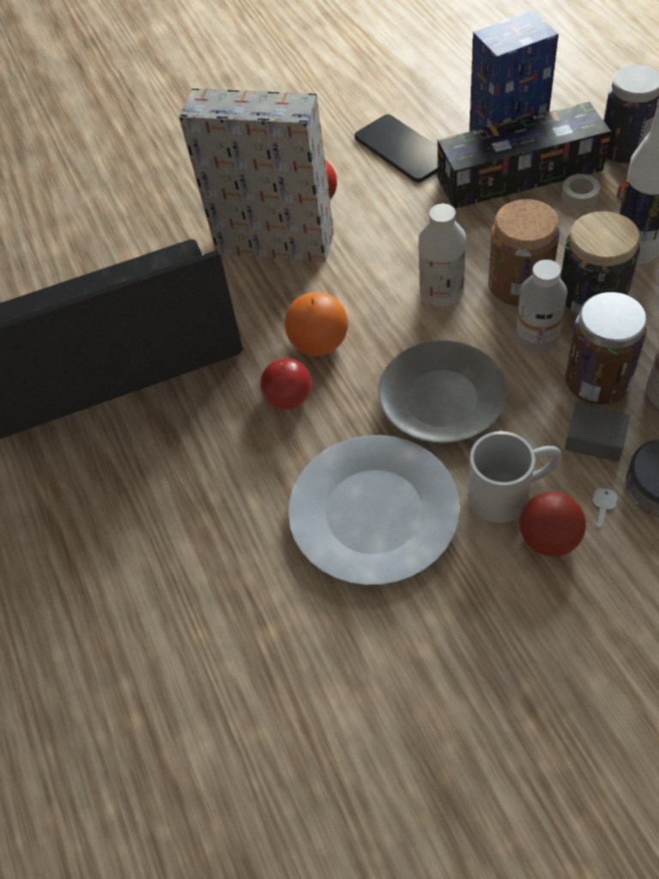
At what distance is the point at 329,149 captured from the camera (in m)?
1.347

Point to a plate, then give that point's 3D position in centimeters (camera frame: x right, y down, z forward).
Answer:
[442, 391], at (13.4, -5.8, 107.4)

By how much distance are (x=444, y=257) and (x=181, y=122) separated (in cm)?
35.1

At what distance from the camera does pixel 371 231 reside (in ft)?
4.074

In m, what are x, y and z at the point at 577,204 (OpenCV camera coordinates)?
(0.335, -0.317, 1.220)

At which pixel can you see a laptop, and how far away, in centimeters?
[112,334], 100.3 centimeters

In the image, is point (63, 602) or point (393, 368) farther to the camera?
point (393, 368)

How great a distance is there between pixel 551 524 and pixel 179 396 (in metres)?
0.479

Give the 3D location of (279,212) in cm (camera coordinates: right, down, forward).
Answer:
(-6.4, -29.1, 115.7)

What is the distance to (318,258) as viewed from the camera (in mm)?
1213

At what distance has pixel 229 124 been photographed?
105.7cm

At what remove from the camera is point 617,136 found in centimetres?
123.2

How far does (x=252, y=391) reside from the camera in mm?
1106

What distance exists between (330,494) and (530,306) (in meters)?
0.316

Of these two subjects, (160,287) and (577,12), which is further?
(577,12)

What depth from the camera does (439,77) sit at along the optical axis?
1.418m

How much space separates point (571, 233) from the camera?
3.481 ft

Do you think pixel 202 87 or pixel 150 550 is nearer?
pixel 150 550

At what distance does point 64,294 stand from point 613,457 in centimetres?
73.7
